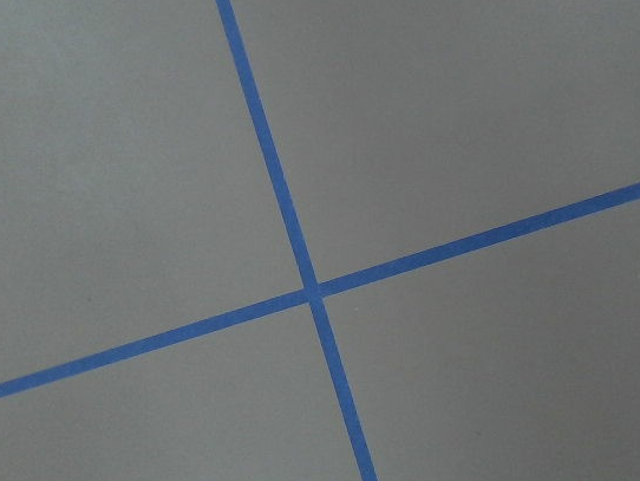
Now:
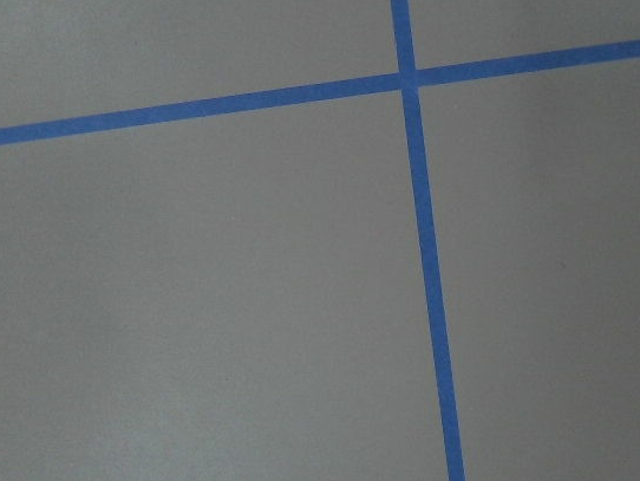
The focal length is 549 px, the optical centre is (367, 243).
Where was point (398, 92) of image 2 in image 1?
[306, 305]
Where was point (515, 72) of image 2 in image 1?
[403, 269]
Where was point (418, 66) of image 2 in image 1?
[319, 281]
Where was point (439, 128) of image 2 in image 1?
[349, 327]
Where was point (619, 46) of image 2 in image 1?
[488, 232]
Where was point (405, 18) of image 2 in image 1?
[304, 240]
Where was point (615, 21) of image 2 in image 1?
[480, 212]
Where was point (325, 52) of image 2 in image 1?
[243, 280]
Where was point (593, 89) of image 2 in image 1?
[473, 272]
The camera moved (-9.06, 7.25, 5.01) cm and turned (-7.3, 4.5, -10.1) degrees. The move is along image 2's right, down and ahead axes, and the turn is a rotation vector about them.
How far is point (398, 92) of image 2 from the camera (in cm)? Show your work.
In image 1: (306, 305)
Lens distortion: small
With the camera's turn undone = (306, 305) rotated by (7.3, -4.5, 10.1) degrees = (259, 220)
Disparity in x = 259 − 398 = -139 px
Pixels from centre = 259 − 367 = -108 px
Depth = (focal length × move right − pixels from centre × move ahead) ÷ disparity = (549 × (-9.06) − (-108) × 5.01) ÷ (-139) = (-4973.94 − (-541.08)) ÷ (-139) = -4432.86 ÷ (-139) = 31.9 cm
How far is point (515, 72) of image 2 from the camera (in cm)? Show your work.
In image 1: (403, 269)
Lens distortion: small
With the camera's turn undone = (403, 269) rotated by (7.3, -4.5, 10.1) degrees = (361, 201)
Disparity in x = 361 − 515 = -154 px
Pixels from centre = 361 − 367 = -6 px
Depth = (focal length × move right − pixels from centre × move ahead) ÷ disparity = (549 × (-9.06) − (-6) × 5.01) ÷ (-154) = (-4973.94 − (-30.06)) ÷ (-154) = -4943.88 ÷ (-154) = 32.1 cm
